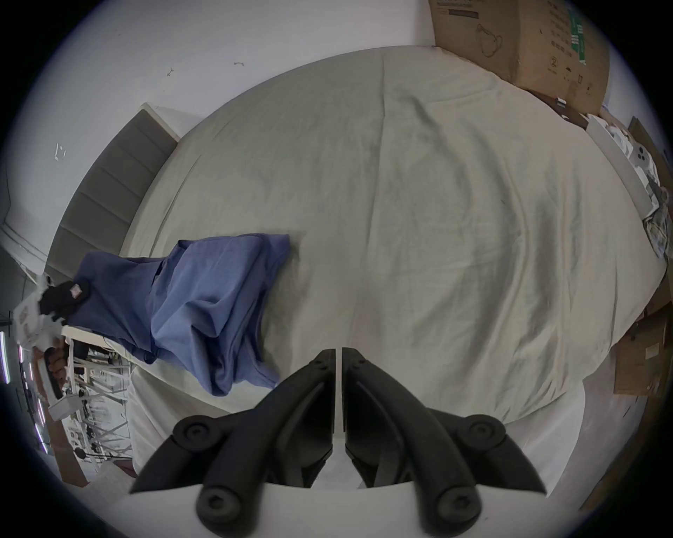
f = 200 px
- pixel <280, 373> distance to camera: 160 mm
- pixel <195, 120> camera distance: 736 mm
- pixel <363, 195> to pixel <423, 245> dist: 81 mm
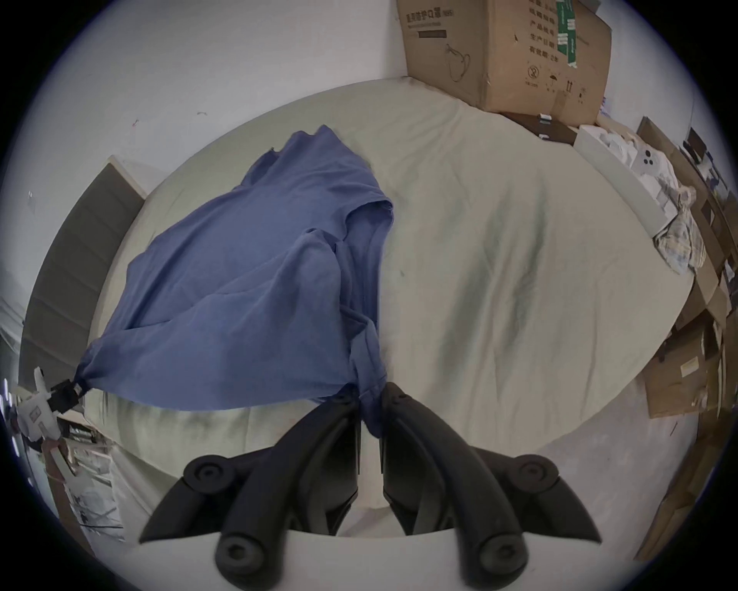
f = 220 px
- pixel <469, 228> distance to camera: 211 mm
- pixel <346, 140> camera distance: 338 mm
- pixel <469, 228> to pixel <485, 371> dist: 145 mm
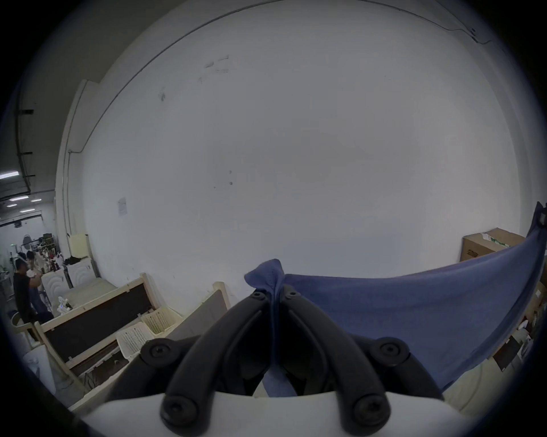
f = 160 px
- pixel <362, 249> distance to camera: 676 mm
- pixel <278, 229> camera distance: 760 mm
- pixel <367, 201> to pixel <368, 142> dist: 274 mm
